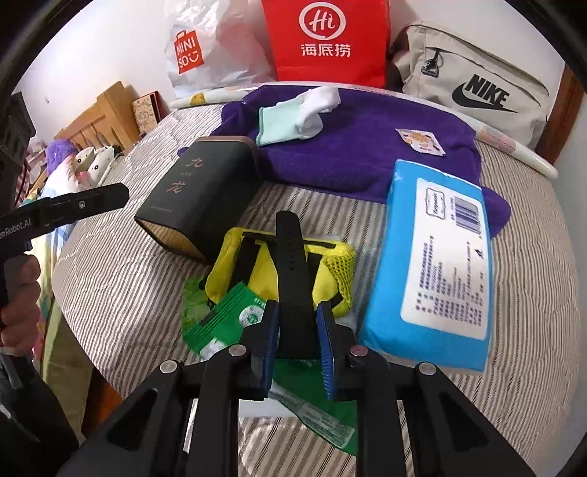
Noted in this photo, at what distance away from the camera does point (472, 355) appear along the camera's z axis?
9.3 centimetres

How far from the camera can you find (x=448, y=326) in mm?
103

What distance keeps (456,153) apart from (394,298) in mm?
247

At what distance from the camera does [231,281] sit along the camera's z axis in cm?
15.4

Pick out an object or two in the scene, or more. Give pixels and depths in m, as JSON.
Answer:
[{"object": "blue tissue pack", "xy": [433, 264], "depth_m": 0.122}, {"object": "yellow pouch", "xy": [332, 270], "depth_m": 0.148}, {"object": "black strap", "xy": [292, 257], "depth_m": 0.153}, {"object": "striped bed", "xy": [121, 294], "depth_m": 0.203}]

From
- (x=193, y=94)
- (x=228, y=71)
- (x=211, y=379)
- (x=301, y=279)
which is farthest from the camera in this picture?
(x=193, y=94)

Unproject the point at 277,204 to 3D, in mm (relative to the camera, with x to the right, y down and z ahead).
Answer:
(-23, -48, 236)

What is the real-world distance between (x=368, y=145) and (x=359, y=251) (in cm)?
15.7

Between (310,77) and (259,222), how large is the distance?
358 mm

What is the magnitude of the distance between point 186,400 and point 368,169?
21.7 cm

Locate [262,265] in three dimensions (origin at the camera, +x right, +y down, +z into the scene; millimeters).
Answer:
(-27, 12, 167)

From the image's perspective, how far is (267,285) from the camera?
155 mm

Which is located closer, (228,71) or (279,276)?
(279,276)

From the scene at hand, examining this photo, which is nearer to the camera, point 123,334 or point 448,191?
point 448,191

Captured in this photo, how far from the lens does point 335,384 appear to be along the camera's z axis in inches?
2.64

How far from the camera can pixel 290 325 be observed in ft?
0.394

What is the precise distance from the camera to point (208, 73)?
339 mm

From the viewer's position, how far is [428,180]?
15.5cm
